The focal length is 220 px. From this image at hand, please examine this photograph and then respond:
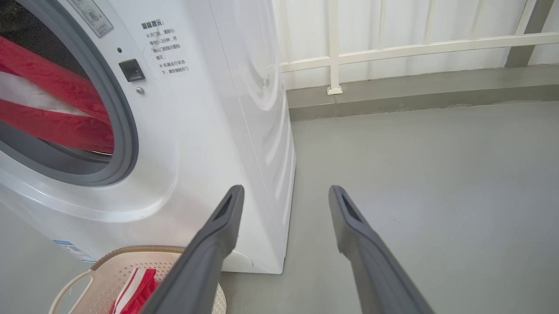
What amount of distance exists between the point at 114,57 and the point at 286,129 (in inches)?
17.18

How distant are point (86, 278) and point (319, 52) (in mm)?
1179

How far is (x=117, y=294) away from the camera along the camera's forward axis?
47.4cm

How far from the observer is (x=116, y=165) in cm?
33.5

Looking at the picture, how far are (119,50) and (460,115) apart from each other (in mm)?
1157

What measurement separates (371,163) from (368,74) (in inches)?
25.10

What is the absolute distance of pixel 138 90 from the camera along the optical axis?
0.819 feet

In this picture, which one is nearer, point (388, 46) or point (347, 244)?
point (347, 244)

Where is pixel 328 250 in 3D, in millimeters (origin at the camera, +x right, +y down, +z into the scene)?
(125, 190, 540)

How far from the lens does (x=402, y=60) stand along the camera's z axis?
3.495ft

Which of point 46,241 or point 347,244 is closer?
point 347,244

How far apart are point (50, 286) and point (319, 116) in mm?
1179

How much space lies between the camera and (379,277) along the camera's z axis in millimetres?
62

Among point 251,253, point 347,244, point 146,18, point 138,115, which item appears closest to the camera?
point 347,244

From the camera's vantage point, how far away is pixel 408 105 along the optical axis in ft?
3.179

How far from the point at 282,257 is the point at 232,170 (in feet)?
0.940

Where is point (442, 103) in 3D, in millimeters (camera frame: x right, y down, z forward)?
(730, -321, 939)

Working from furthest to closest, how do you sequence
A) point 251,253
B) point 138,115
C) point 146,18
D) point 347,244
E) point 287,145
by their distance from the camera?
point 287,145, point 251,253, point 138,115, point 146,18, point 347,244

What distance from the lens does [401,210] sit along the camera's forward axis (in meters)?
0.586

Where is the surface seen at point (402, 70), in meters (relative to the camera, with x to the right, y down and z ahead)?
(0.643, -0.543, 1.096)

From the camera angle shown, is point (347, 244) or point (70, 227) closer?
point (347, 244)

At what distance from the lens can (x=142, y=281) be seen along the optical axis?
393 mm

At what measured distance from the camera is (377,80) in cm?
113.5
